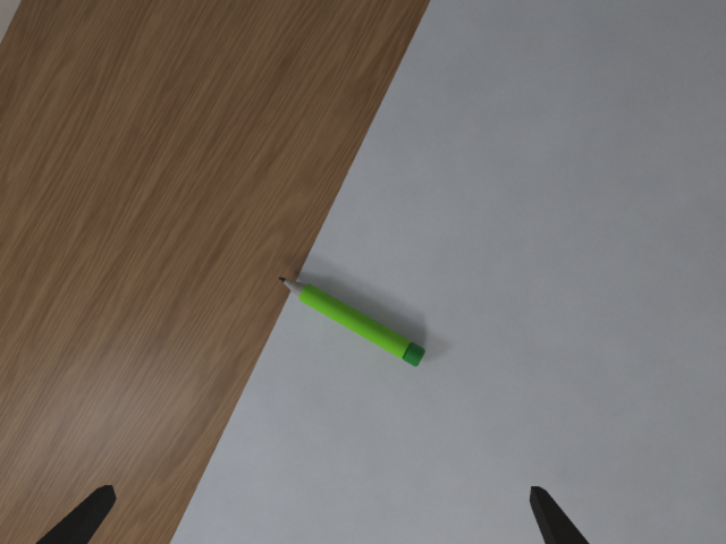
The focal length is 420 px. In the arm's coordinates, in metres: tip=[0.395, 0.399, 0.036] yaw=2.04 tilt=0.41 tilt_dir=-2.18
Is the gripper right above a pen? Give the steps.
Pen: at (357, 322)
Where the gripper would land: (399, 374)
Error right in the image ≈ -0.019 m
Error up in the image ≈ 0.027 m
Image right, in the arm's axes = (cos(yaw), sin(yaw)) = (cos(2.04), sin(2.04)) = (-0.452, 0.892)
Image up, in the arm's axes = (-sin(yaw), cos(yaw)) = (-0.892, -0.452)
Move = error right · image right + error up · image up = -0.019 · (-0.452, 0.892) + 0.027 · (-0.892, -0.452) = (-0.015, -0.029) m
New position = tip + move = (0.395, 0.399) + (-0.015, -0.029) = (0.380, 0.370) m
Distance to move = √((-0.015)² + (-0.029)²) = 0.033 m
Lined up (within 0.02 m)? 0.033 ≥ 0.02, so no
